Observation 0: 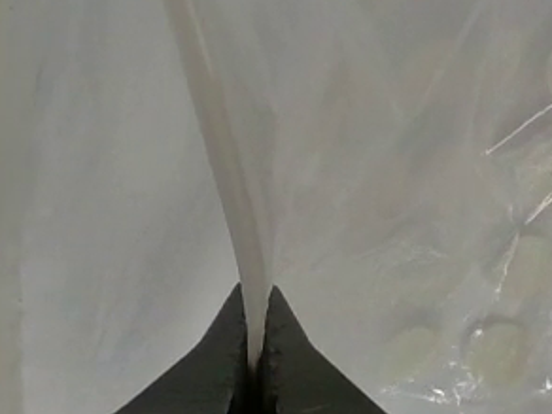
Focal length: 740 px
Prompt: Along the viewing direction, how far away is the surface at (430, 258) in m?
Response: The camera is separated from the surface at (430, 258) by 0.322 m.

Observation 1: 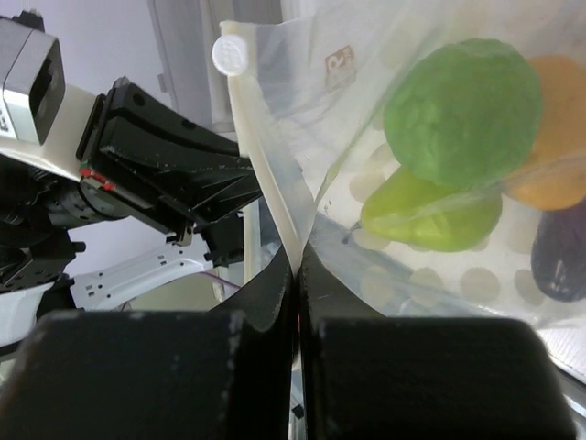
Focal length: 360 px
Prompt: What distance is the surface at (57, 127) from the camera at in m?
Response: The distance between the lens and the surface at (57, 127) is 0.199 m.

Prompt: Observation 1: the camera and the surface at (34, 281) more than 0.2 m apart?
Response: Yes

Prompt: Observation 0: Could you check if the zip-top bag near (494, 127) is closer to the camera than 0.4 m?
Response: Yes

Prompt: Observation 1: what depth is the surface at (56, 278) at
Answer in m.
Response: The surface at (56, 278) is at a depth of 0.320 m.

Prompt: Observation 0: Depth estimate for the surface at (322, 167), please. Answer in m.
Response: The surface at (322, 167) is at a depth of 0.324 m.

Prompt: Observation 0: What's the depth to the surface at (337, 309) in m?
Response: In camera coordinates, the surface at (337, 309) has a depth of 0.329 m.

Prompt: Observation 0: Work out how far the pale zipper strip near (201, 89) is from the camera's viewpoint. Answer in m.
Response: From where the picture was taken, the pale zipper strip near (201, 89) is about 0.330 m away.

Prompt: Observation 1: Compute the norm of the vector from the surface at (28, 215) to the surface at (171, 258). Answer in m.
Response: From the surface at (28, 215) to the surface at (171, 258) it is 0.317 m.

